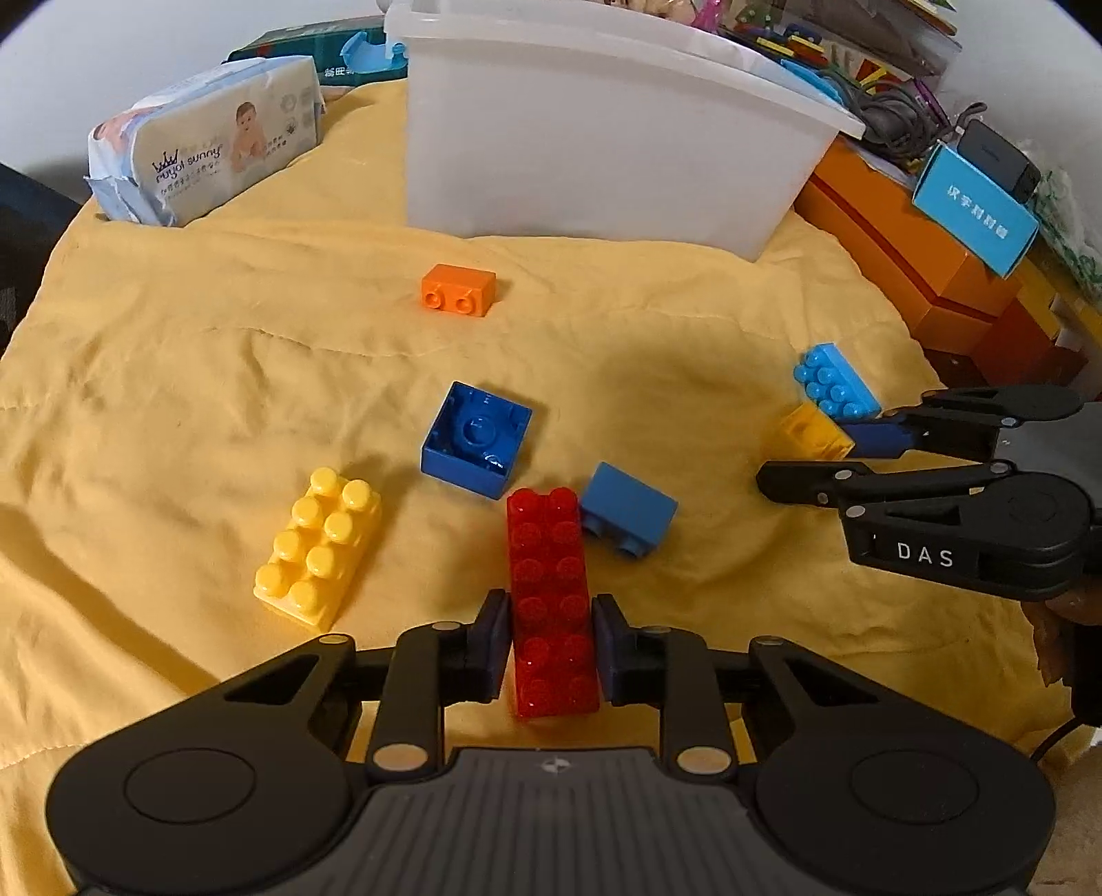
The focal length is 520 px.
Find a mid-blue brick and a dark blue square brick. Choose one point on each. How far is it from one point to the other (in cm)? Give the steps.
Mid-blue brick: at (627, 510), depth ≈ 17.1 cm
Dark blue square brick: at (477, 447), depth ≈ 17.6 cm
Gap across the image ≈ 5.5 cm
Depth gap = 17.6 - 17.1 = 0.5 cm
Total distance = √(gap across the image² + depth gap²) = √(5.5² + 0.5²) = 5.5 cm
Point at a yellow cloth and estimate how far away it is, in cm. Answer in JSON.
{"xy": [206, 358], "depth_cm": 18.4}
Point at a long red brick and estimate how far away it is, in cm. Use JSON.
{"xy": [551, 592], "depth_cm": 14.2}
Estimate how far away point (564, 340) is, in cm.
22.8
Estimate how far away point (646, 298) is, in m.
0.256
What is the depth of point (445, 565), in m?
0.166
